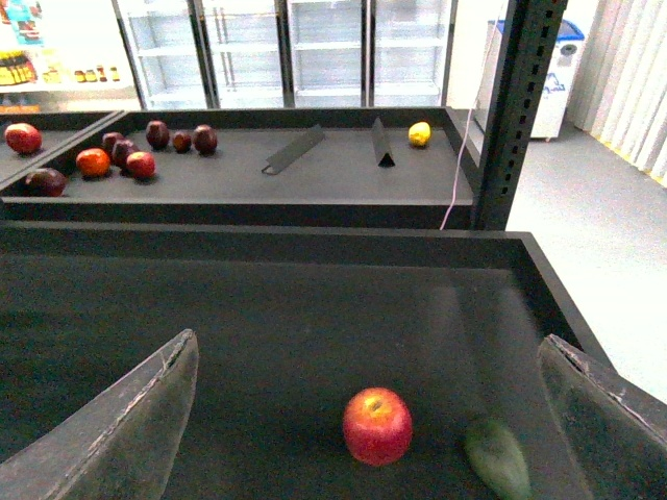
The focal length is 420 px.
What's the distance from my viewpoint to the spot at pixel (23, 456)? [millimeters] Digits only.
61

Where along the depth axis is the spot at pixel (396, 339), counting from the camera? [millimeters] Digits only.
651

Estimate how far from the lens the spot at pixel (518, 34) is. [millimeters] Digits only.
616

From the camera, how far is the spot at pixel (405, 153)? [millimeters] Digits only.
1268

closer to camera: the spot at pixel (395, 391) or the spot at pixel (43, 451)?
spot at pixel (43, 451)

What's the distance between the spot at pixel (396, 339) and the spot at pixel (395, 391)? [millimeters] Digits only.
106

